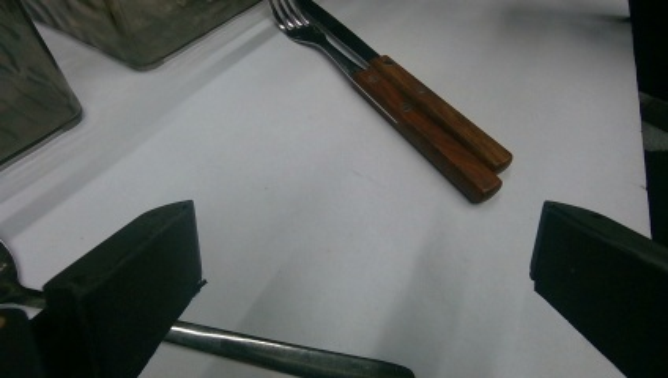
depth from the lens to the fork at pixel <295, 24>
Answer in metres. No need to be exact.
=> Estimated at 0.23 m.
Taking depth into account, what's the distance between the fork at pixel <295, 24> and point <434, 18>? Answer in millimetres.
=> That's roughly 113 mm.
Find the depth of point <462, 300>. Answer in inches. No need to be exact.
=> 5 in from the camera.
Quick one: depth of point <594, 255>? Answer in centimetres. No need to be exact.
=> 7 cm from the camera.
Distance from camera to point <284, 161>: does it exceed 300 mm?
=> no
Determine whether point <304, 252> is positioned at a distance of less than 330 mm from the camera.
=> yes
